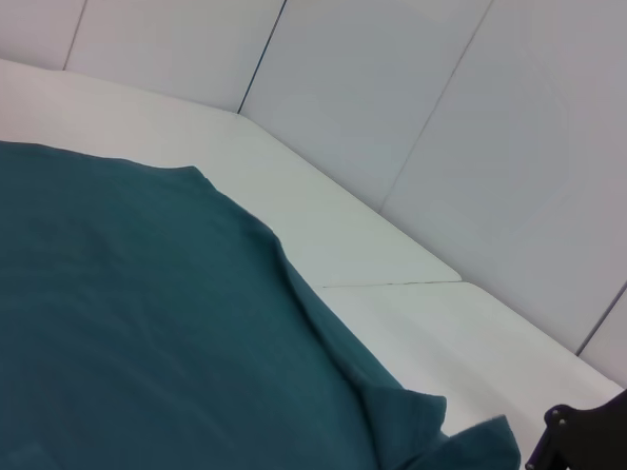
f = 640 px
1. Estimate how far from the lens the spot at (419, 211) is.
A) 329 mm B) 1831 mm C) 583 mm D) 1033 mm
D) 1033 mm
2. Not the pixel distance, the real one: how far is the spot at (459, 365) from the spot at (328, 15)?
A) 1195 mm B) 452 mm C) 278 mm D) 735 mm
D) 735 mm
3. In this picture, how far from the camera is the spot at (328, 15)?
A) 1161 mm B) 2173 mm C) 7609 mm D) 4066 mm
A) 1161 mm
